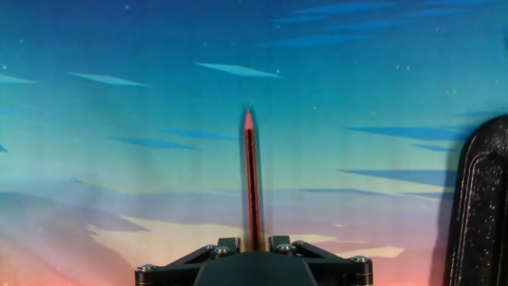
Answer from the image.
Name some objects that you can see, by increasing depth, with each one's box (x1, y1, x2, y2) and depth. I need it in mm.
1. black plastic tray: [444, 115, 508, 286]; 282 mm
2. red black pencil: [244, 110, 261, 251]; 283 mm

